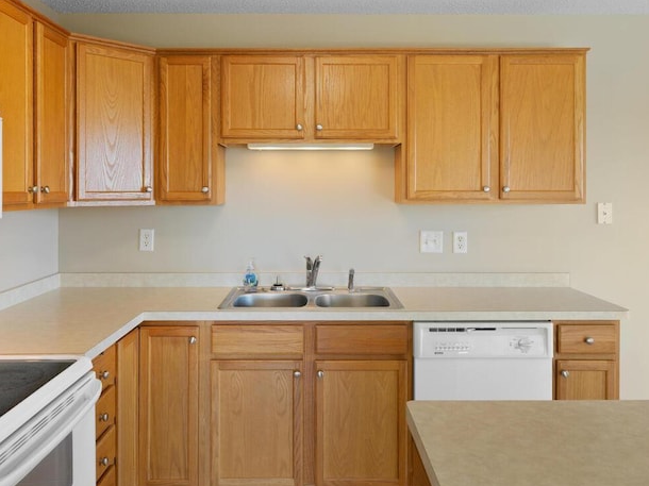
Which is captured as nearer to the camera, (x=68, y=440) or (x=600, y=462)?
(x=600, y=462)

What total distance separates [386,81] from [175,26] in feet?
3.90

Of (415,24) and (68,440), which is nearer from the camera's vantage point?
(68,440)

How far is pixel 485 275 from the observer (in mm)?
3149

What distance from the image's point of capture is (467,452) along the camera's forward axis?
1073 millimetres

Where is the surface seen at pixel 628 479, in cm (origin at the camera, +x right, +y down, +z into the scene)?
(50, 39, 96)

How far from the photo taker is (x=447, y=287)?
3121mm

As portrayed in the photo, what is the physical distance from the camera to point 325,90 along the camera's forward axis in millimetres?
2815

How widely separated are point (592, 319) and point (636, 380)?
90 cm

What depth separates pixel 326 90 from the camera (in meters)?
2.81

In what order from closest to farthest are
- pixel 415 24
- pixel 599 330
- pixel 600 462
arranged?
pixel 600 462, pixel 599 330, pixel 415 24

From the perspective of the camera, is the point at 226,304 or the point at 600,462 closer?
the point at 600,462

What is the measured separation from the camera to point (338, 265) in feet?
10.4

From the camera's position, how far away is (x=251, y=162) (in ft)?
10.3

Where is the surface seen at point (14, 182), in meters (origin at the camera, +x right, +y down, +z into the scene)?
(-1.12, -0.22, 2.11)

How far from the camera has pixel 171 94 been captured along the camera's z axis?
282 centimetres

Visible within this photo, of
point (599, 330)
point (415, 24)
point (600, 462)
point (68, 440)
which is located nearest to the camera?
point (600, 462)

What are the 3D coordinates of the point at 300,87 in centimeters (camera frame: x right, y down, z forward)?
(-12, -75, 281)

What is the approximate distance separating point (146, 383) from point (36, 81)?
132 centimetres

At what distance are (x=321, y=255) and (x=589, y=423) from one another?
2021 millimetres

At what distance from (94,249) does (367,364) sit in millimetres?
1628

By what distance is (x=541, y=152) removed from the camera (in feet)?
9.30

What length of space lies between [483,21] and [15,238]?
2.58 meters
